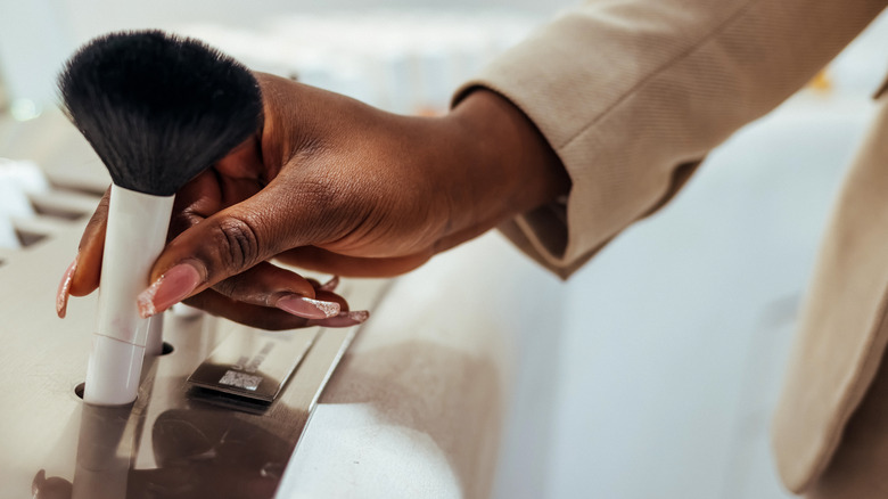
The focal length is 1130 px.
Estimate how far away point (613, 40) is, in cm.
52.9
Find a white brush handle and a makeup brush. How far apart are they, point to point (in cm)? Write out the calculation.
White brush handle: pixel (122, 294), depth ≈ 37.0 cm
Makeup brush: pixel (148, 164), depth ≈ 35.1 cm
Gap across the image ≈ 4.3 cm
Depth gap = 37.0 - 35.1 = 1.9 cm
Total distance = sqrt(gap across the image^2 + depth gap^2) = sqrt(4.3^2 + 1.9^2) = 4.7 cm
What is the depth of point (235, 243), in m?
0.375
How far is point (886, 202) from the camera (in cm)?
52.9
